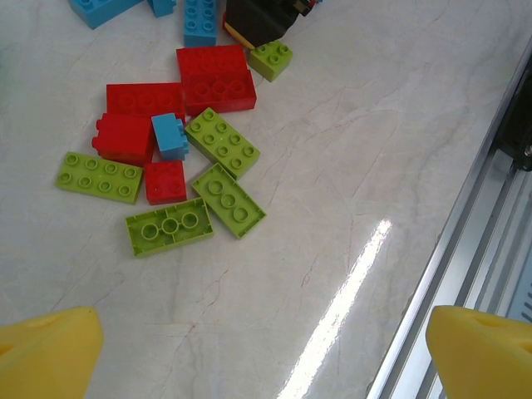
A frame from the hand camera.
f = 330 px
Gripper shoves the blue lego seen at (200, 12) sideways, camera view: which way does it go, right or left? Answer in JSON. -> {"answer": "left"}
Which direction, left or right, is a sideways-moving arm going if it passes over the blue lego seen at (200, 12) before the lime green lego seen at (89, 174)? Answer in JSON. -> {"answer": "left"}
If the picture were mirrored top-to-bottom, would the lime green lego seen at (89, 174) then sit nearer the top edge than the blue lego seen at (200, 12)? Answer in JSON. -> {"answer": "yes"}
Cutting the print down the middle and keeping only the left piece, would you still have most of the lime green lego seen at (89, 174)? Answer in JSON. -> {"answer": "yes"}
